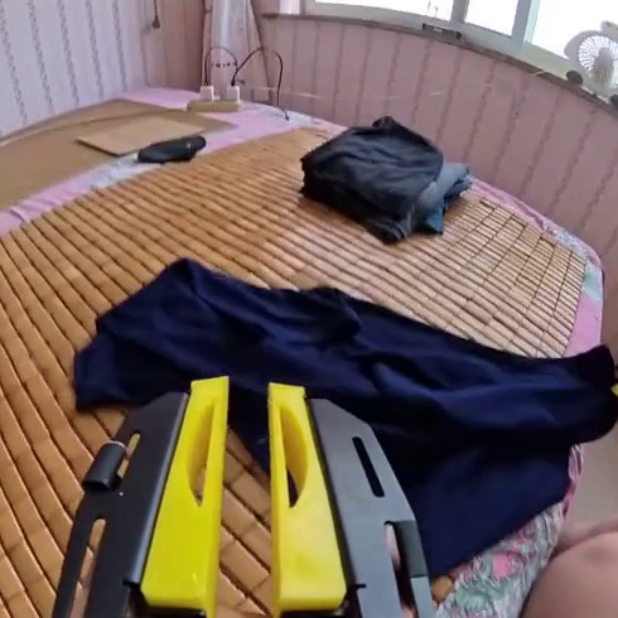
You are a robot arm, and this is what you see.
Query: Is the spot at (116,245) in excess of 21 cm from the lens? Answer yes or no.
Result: yes
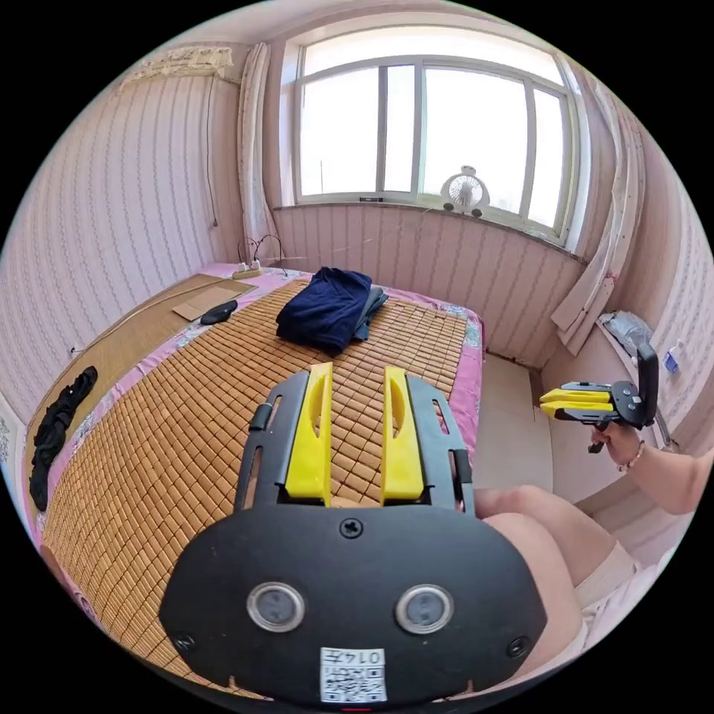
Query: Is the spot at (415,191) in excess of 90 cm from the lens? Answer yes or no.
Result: yes
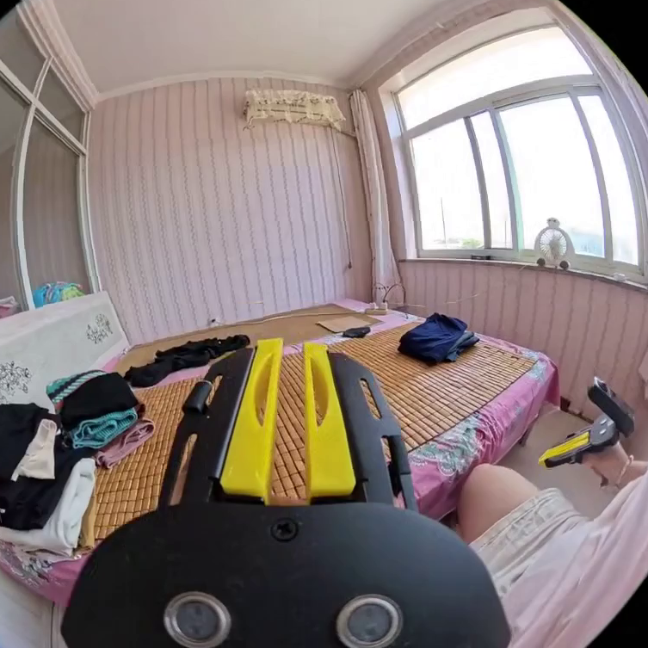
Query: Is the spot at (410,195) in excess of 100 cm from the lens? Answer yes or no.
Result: yes
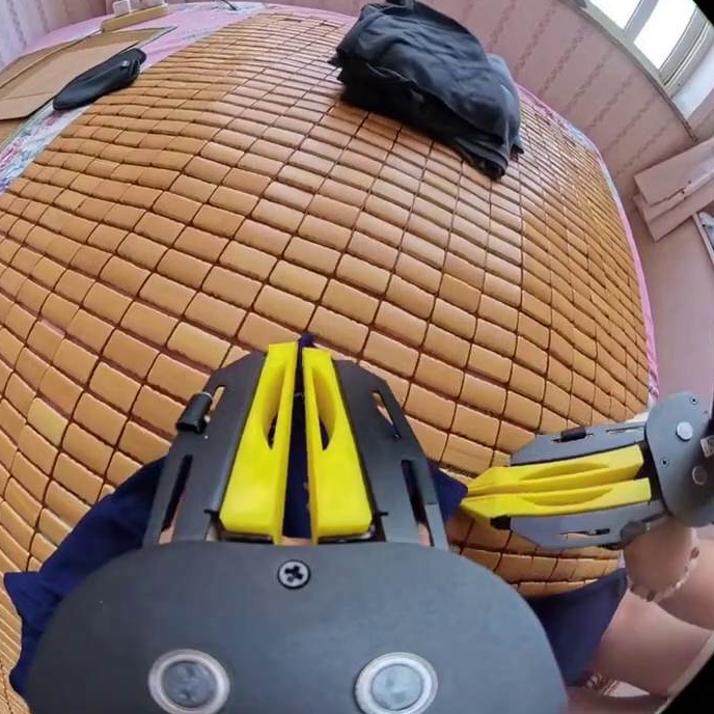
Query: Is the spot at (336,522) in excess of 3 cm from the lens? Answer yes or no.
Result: yes
